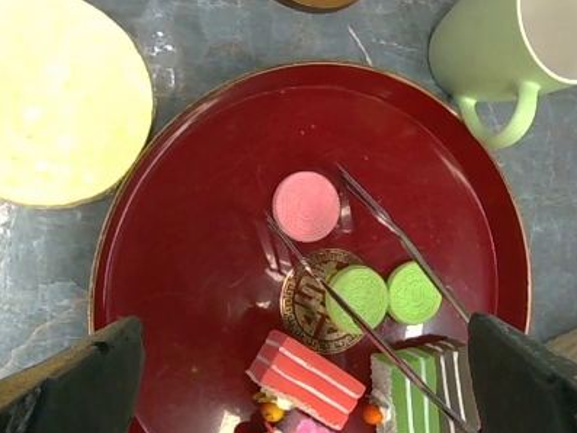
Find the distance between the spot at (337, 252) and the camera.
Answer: Maybe 0.38 meters.
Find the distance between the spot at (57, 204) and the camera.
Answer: Maybe 0.29 meters.
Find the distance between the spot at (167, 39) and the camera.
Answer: Maybe 0.34 meters.
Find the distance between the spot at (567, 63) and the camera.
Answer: Maybe 0.35 meters.
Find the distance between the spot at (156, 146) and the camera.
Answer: Maybe 0.32 meters.
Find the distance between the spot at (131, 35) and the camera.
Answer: Maybe 0.33 meters.
